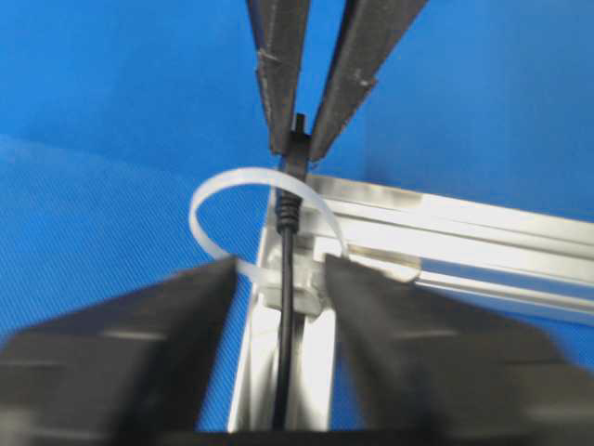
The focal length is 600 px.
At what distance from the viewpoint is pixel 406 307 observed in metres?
0.107

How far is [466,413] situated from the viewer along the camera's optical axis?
0.254 ft

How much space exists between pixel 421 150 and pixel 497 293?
0.082 meters

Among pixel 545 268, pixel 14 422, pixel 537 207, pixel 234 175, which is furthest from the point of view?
pixel 537 207

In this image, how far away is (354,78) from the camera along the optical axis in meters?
0.146

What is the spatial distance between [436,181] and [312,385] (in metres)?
0.124

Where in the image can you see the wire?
(286, 306)

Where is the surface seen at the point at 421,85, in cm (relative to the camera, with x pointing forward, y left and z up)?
(30.3, -6.4, 7.3)

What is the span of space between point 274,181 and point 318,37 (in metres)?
0.190

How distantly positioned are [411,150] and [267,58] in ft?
0.482

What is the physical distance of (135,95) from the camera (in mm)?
274

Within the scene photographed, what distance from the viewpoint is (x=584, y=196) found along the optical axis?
0.271m

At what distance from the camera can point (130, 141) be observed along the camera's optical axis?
25.8cm

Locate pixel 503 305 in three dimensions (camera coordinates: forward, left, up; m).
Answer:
(0.226, -0.079, -0.028)

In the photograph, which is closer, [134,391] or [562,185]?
[134,391]

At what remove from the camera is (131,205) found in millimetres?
239

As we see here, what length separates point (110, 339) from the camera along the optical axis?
0.307 feet

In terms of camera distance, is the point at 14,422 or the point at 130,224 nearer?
the point at 14,422
